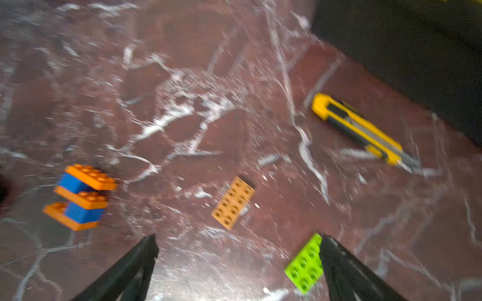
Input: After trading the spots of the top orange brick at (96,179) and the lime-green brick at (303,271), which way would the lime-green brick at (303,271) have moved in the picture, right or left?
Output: left
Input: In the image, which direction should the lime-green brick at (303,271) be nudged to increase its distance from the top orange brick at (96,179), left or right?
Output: right
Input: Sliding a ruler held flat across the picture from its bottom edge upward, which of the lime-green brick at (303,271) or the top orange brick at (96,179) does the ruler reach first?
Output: the lime-green brick
